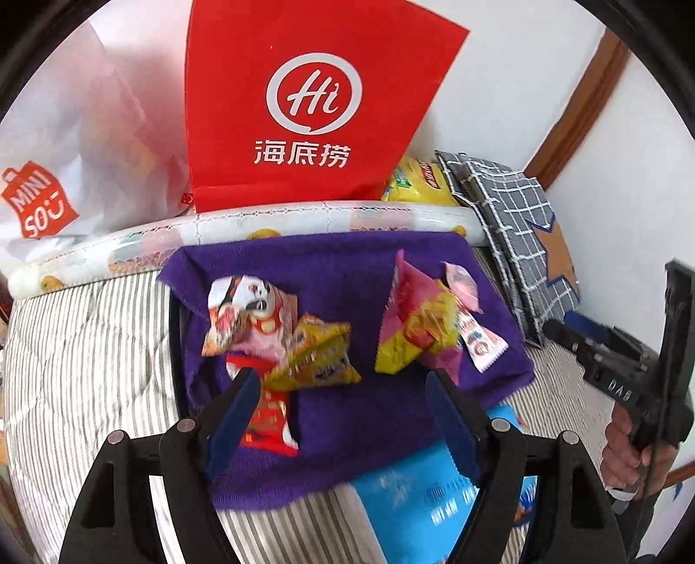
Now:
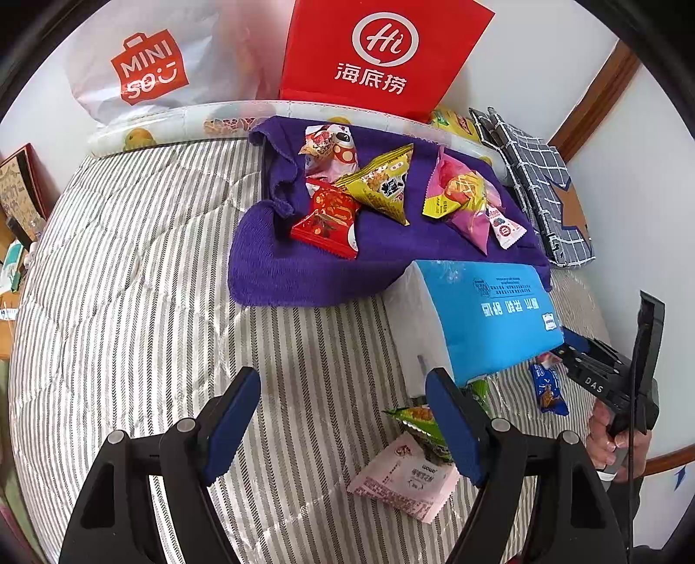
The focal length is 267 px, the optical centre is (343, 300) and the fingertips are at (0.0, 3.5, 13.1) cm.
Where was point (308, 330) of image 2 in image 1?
[264, 533]
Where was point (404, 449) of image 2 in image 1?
out of view
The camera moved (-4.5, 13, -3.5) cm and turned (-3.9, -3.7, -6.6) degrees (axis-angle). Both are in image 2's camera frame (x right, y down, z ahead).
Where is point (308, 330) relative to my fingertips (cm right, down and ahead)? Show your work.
Same point in image 1: (264, 533)
Lens distortion: too large to triangulate
Depth by eye ≈ 18.9 cm
Right of the camera = (x - centre x) × depth / focal length = (308 - 343) × 18.9 / 267 = -2.5 cm
Down from the camera = (y - centre y) × depth / focal length = (330 - 300) × 18.9 / 267 = 2.1 cm
From the fingertips = (right, down, depth) - fingertips = (-2.5, 2.1, 18.9) - (0.0, 3.5, 13.1) = (-2.5, -1.4, 5.8) cm
Between the fingers? no
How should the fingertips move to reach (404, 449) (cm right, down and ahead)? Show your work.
Same point in image 1: out of view, so can't triangulate
Depth by eye ≈ 14.7 cm
Right of the camera ≈ 3.9 cm
Down from the camera ≈ 9.5 cm
From the fingertips = (right, down, depth) - fingertips = (3.9, 9.5, 14.7) - (0.0, 3.5, 13.1) = (3.9, 6.0, 1.6) cm
Between the fingers? no
